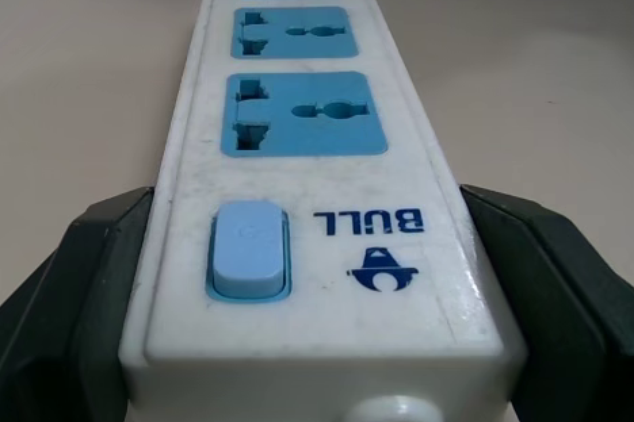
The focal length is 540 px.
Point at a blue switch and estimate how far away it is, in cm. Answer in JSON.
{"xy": [248, 249], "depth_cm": 8.0}
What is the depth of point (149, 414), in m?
0.078
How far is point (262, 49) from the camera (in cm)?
15.1
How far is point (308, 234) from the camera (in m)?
0.086
